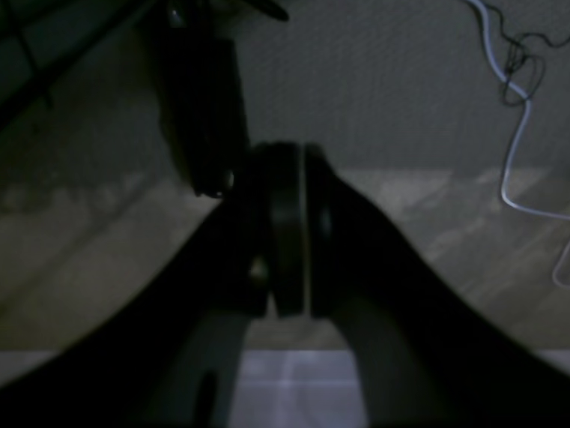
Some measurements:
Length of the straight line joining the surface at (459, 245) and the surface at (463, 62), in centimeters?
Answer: About 41.8 centimeters apart.
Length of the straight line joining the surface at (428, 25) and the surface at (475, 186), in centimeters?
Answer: About 34.1 centimeters apart.
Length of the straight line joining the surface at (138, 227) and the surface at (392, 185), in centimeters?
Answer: About 52.9 centimeters apart.
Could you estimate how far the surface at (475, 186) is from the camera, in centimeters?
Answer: 79.8 centimeters.
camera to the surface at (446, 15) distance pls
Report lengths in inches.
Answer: I'd estimate 23.4 inches.
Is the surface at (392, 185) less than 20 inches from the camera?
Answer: no
